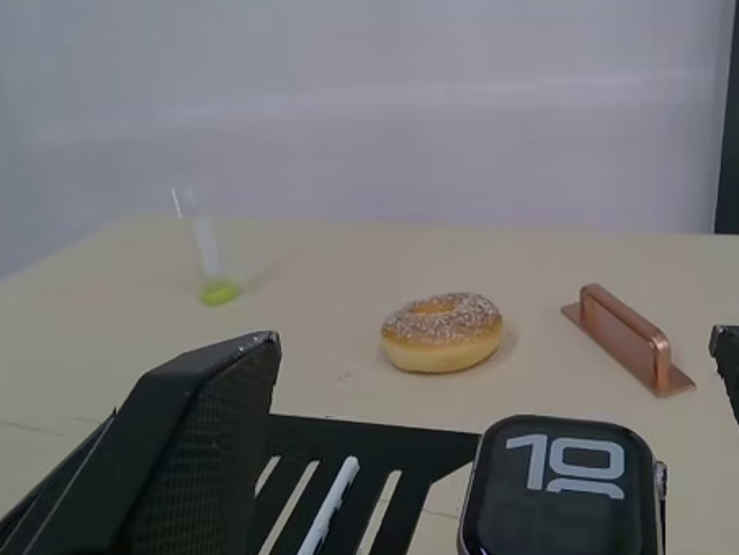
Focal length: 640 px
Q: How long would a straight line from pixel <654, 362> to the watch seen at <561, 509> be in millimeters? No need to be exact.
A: Around 329 millimeters.
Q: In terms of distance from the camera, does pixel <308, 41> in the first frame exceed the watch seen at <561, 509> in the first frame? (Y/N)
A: Y
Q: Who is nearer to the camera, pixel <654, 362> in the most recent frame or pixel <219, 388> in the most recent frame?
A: It's pixel <219, 388> in the most recent frame.
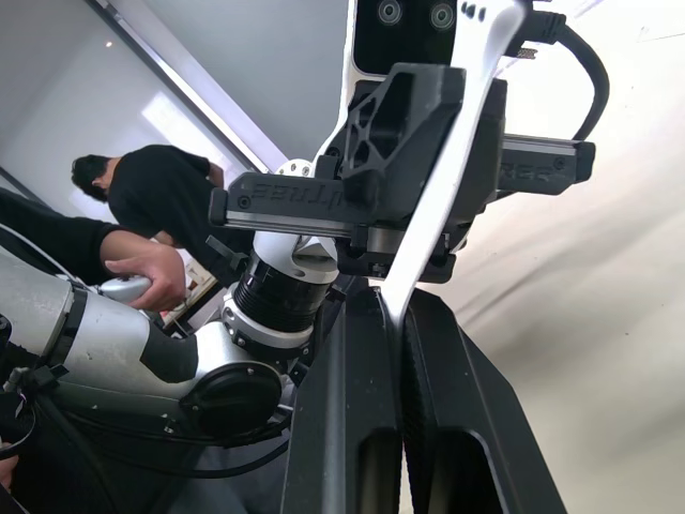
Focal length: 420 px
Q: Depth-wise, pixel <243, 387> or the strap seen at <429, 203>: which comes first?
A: The strap seen at <429, 203> is nearer.
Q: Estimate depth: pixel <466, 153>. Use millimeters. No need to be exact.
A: 72 millimeters.
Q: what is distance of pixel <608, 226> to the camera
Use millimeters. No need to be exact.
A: Depth: 271 millimeters.
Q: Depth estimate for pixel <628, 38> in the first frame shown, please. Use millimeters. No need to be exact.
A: Close to 716 millimeters.
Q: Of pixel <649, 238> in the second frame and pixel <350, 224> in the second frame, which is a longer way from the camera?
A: It would be pixel <649, 238> in the second frame.
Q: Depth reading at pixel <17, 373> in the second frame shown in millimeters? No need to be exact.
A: It's 226 millimeters away.
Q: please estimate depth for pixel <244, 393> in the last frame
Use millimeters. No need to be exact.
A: 290 millimeters.
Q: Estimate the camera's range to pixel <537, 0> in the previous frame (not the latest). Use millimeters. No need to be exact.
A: 739 millimeters, roughly.
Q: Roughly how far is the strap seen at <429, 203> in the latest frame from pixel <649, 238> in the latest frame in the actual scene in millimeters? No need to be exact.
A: Around 229 millimeters.
